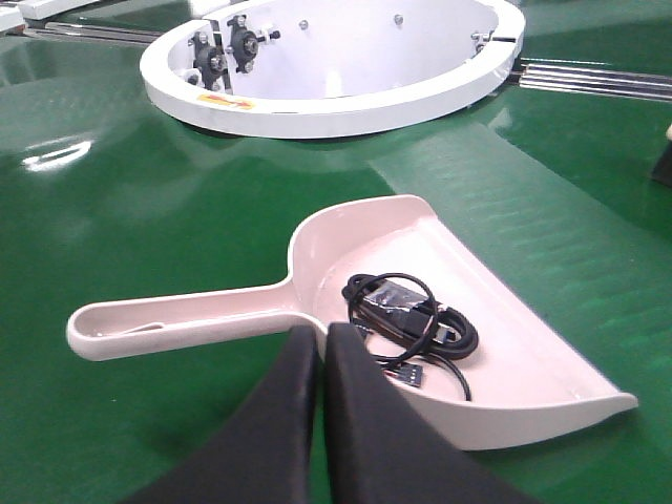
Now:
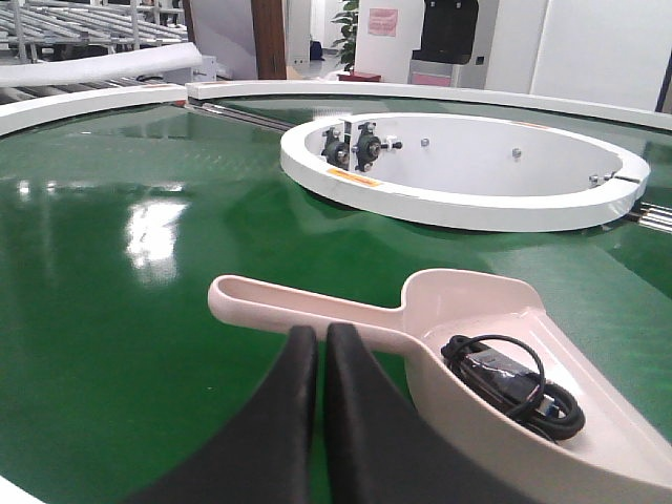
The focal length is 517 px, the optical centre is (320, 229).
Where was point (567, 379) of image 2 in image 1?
[461, 289]
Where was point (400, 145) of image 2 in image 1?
[278, 34]
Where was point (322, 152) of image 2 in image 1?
[194, 64]
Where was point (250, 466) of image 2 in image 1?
on the gripper
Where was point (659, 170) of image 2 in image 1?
[536, 12]
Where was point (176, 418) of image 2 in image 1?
[85, 445]
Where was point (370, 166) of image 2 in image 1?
[251, 65]
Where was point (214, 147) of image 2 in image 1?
[68, 85]
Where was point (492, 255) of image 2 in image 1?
[383, 160]
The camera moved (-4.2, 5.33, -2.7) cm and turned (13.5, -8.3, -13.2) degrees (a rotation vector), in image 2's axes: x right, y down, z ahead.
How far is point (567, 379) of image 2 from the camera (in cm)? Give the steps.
In image 1: (461, 289)
Lens distortion: small
With the camera's turn undone = (461, 289) rotated by (-13.5, 8.3, 13.2) degrees = (523, 469)
Shift in y = 469 - 379 = 90 px
Pixels from centre = 469 - 229 = 240 px
Depth = (focal length × move down - pixels from centre × move ahead) / shift = (517 × 5.33 - 240 × (-2.7)) / 90 = (2755.61 - (-648)) / 90 = 3403.61 / 90 = 37.8 cm
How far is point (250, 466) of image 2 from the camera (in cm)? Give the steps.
In image 1: it moves with the camera, so can't triangulate
Depth by eye ≈ 6.8 cm
